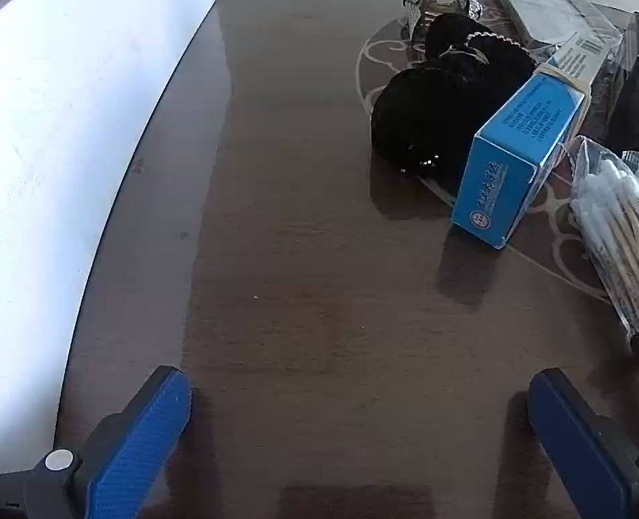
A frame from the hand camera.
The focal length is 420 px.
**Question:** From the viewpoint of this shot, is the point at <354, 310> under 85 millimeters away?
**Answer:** no

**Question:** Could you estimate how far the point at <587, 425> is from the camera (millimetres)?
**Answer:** 74 millimeters

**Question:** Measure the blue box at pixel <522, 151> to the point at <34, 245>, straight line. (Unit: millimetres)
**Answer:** 154 millimeters

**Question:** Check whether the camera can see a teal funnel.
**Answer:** no

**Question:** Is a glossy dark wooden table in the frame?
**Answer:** yes

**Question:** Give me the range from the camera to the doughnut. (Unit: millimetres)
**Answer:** not in this picture

